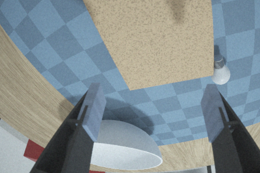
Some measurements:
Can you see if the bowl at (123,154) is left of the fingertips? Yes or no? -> yes
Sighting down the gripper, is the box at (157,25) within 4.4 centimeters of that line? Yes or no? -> yes
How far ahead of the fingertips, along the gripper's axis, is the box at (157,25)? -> about 5.5 centimeters
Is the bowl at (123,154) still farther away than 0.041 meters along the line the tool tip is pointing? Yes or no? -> yes
